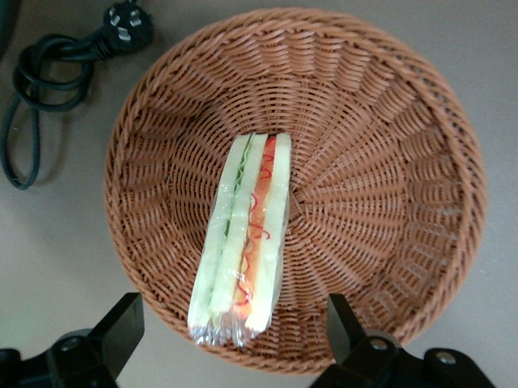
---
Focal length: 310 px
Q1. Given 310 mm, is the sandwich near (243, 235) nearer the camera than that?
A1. Yes.

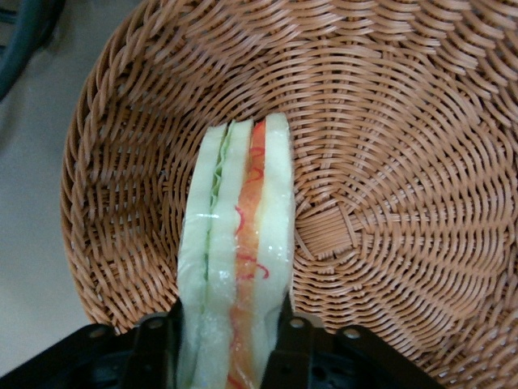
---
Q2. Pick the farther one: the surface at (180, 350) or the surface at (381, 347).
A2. The surface at (180, 350).

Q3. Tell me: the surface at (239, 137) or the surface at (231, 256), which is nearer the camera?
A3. The surface at (231, 256).

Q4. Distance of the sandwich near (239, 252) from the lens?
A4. 132 mm.

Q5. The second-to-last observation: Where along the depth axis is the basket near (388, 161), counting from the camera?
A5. 261 mm.

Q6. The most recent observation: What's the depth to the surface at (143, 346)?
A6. 103 mm.

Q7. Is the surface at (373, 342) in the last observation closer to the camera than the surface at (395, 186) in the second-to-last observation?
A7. Yes.

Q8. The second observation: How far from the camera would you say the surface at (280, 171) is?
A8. 148 mm.

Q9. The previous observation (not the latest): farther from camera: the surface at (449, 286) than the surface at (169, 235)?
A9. No.

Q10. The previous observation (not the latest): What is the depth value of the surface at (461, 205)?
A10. 222 mm.

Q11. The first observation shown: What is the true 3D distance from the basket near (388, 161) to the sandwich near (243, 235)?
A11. 139 mm.

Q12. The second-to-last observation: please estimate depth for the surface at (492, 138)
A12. 252 mm.

